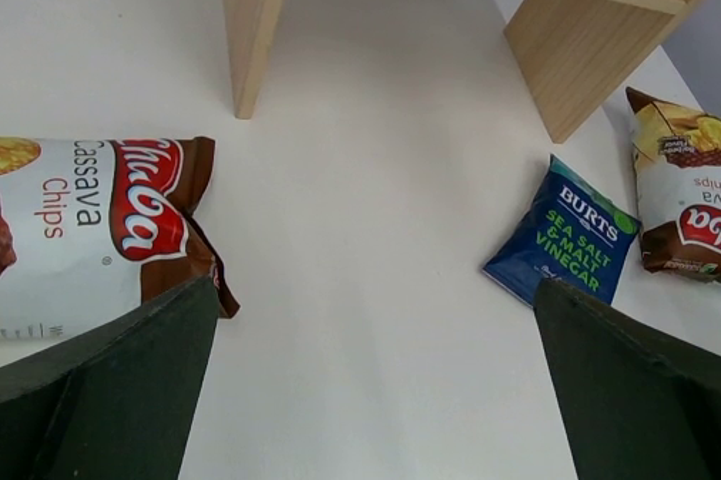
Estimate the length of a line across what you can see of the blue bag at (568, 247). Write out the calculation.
Physical span ≈ 11.5 cm
Opposite edges: (523, 219), (618, 277)
Apparent span = √((618 - 523)² + (277 - 219)²) = 111 px
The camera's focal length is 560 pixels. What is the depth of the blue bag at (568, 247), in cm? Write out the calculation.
Distance from the camera = focal length × physical span / apparent span = 560 × 11.5 / 111 = 58.0 cm
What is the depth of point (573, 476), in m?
0.460
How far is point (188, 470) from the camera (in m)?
0.361
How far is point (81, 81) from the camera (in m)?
0.483
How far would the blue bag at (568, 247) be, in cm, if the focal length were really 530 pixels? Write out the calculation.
Distance from the camera = focal length × physical span / apparent span = 530 × 11.5 / 111 = 54.9 cm
